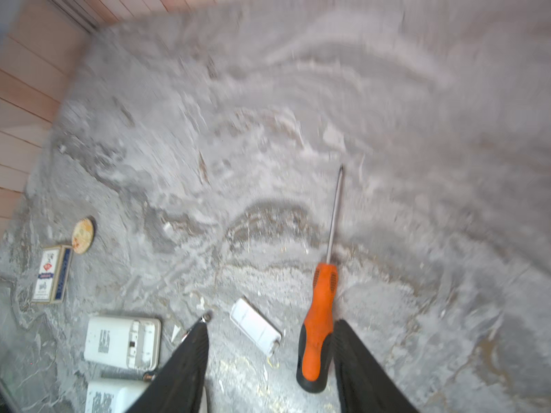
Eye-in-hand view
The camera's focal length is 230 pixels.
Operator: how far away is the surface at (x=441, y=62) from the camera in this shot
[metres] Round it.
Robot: 0.24 meters
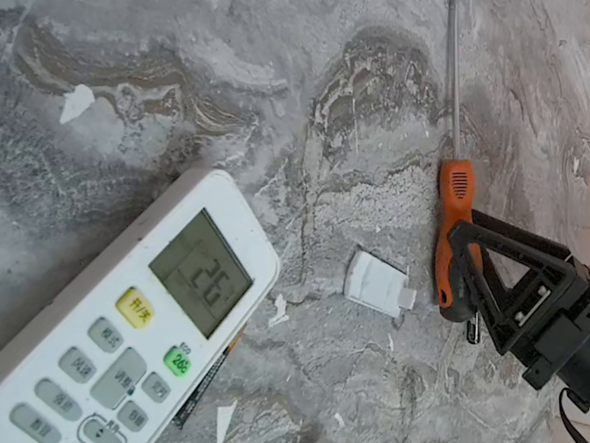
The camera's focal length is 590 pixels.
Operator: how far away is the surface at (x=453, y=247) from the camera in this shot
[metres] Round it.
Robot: 0.37 meters
